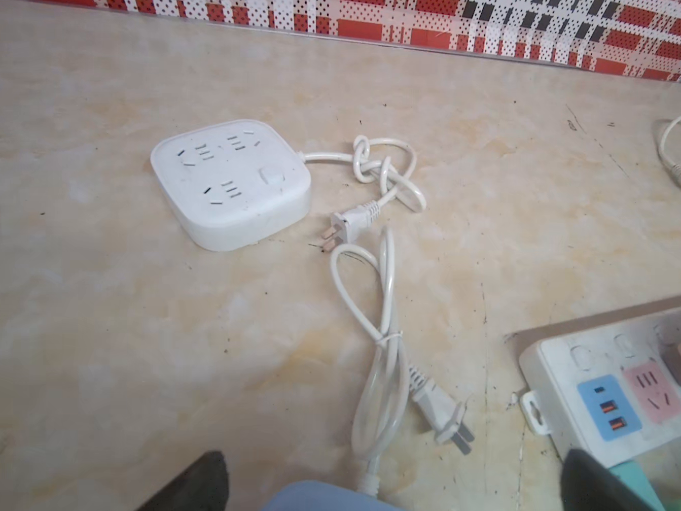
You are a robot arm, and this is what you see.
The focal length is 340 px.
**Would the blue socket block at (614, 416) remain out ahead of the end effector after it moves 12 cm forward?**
No

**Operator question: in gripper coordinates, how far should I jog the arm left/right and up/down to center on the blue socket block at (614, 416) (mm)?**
You'd move 143 mm to the right and 86 mm down.

